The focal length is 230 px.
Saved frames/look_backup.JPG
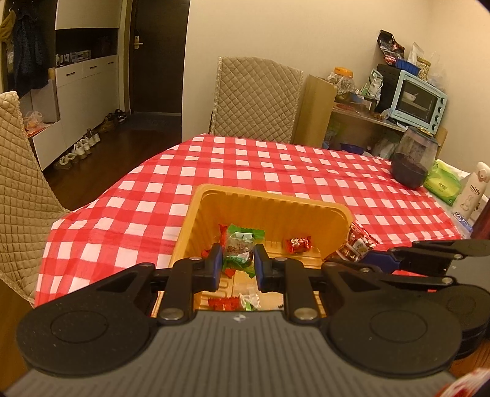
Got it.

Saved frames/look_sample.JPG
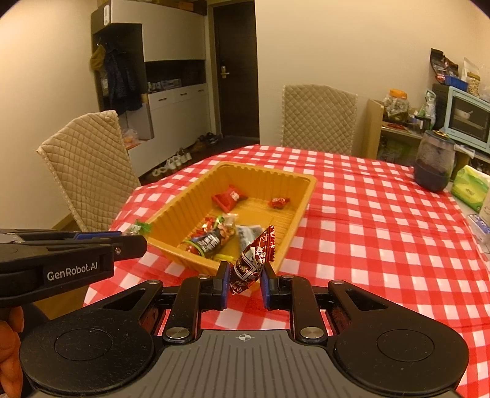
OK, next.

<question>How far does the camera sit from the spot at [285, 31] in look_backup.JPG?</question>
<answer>It's 1.04 m away.</answer>
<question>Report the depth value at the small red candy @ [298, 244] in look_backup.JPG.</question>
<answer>The small red candy @ [298, 244] in look_backup.JPG sits about 0.29 m away.</answer>
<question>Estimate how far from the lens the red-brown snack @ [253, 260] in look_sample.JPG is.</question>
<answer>Roughly 0.13 m from the viewpoint.</answer>
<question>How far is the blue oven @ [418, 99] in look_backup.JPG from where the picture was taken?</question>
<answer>It's 0.96 m away.</answer>
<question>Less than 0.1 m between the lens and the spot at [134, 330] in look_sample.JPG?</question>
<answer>Yep.</answer>
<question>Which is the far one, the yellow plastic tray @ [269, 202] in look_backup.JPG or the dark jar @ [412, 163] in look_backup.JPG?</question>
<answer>It would be the dark jar.</answer>
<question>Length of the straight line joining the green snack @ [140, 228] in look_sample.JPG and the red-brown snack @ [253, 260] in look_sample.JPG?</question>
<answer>It comes to 0.11 m.</answer>
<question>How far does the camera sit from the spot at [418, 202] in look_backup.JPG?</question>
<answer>Roughly 0.46 m from the viewpoint.</answer>
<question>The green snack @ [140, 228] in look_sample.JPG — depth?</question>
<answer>0.18 m, roughly.</answer>
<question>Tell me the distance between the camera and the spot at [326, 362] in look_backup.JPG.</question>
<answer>The spot at [326, 362] in look_backup.JPG sits about 0.04 m away.</answer>
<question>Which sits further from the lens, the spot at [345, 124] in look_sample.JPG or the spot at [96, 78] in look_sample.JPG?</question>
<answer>The spot at [96, 78] in look_sample.JPG is further.</answer>
